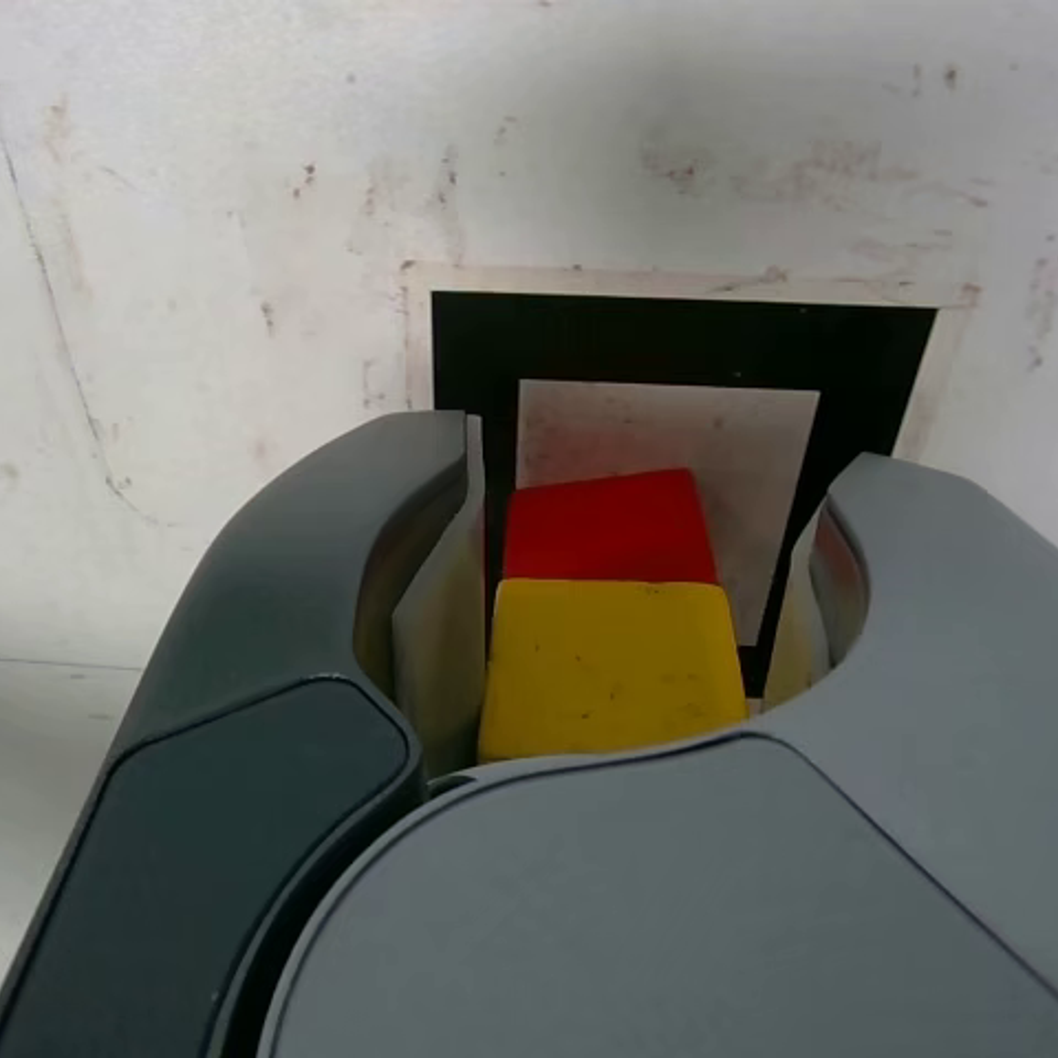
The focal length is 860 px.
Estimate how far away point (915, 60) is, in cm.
13.9
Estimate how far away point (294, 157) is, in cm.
15.7
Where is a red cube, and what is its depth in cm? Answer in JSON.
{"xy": [638, 527], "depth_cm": 17.4}
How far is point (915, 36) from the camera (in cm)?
13.7
